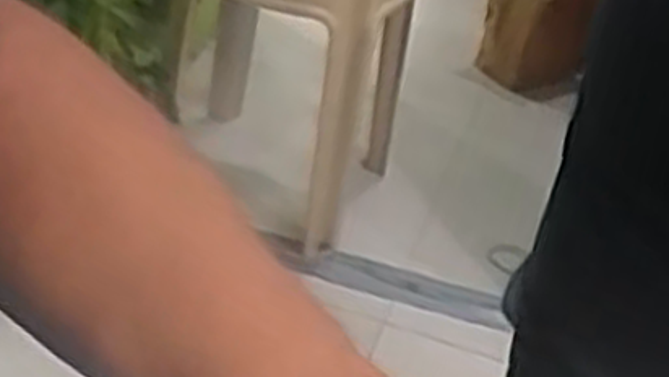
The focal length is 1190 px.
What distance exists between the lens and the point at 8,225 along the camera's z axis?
16.57 inches

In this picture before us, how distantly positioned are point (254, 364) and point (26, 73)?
13.8 centimetres

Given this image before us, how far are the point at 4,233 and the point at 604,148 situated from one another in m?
0.37

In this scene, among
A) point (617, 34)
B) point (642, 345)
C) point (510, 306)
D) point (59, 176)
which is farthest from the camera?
point (510, 306)

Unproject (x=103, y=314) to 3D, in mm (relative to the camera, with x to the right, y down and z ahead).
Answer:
(-77, 42, 392)

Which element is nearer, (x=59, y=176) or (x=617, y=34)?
(x=59, y=176)

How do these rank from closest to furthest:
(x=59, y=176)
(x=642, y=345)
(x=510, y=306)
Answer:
(x=59, y=176) → (x=642, y=345) → (x=510, y=306)

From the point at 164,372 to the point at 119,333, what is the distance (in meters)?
0.02

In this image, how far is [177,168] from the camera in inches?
16.95

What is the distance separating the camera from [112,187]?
412mm

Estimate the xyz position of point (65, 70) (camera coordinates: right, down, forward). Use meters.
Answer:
(-0.100, -0.044, 0.438)

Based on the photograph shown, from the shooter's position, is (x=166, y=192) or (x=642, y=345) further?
(x=642, y=345)

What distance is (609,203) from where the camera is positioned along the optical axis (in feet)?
2.24

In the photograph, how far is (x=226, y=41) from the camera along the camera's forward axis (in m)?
2.11

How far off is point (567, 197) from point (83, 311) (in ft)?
1.26

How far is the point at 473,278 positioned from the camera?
1935 millimetres

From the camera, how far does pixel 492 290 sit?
6.237 feet

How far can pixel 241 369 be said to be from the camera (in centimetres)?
37.3

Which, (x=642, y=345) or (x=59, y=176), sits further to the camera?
(x=642, y=345)

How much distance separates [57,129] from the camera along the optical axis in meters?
0.42

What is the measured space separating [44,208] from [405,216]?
64.38 inches

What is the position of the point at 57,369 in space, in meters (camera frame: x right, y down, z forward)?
(-0.370, 0.242, 1.572)

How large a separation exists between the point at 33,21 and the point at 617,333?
1.342ft
